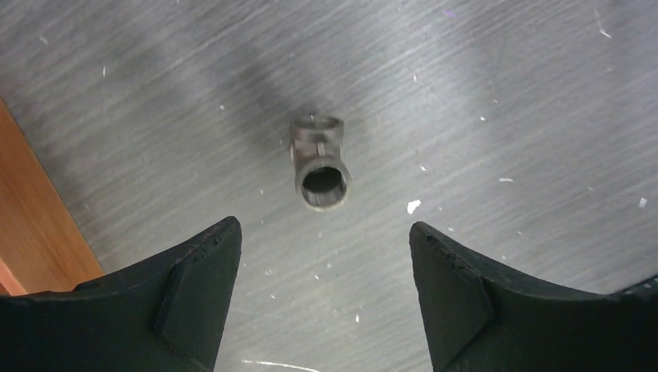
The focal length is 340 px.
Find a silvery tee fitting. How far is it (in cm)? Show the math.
Position in the image: (323, 180)
Endpoints: (295, 165), (340, 160)
Size in the image = √((340 - 295)² + (165 - 160)²) = 45 px
True size ≈ 2.1 cm
Depth = focal length · true size / size in the image = 340 · 2.1 / 45 = 15.9 cm
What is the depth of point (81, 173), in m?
0.175
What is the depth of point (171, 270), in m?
0.087
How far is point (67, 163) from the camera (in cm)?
17.2
